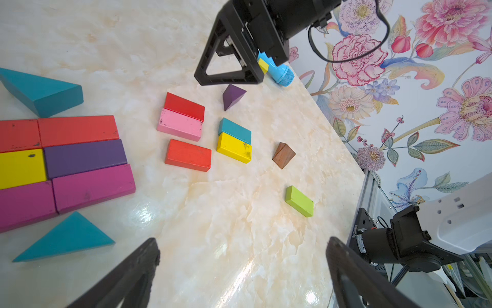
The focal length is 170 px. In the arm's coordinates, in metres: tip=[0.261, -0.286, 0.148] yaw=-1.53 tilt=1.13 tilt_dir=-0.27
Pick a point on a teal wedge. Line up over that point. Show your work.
Teal wedge: at (40, 91)
Spot straight below the gripper: (175, 258)
Error right in the picture ≈ -0.160 m
Error up in the picture ≈ 0.123 m
Picture right, in the arm's axes = (cos(yaw), sin(yaw)) = (cos(-1.53), sin(-1.53)) = (0.041, -0.999)
Picture up, in the arm's axes = (-sin(yaw), cos(yaw)) = (0.999, 0.041)
Move = error right × picture right + error up × picture up = -0.160 × (0.041, -0.999) + 0.123 × (0.999, 0.041) = (0.116, 0.165) m
Goal = tip + move = (0.261, -0.286) + (0.116, 0.165) = (0.377, -0.121) m
Length of the move = √(0.116² + 0.165²) = 0.202 m
Lined up to begin with (within 0.02 m)? 0.202 ≥ 0.02, so no
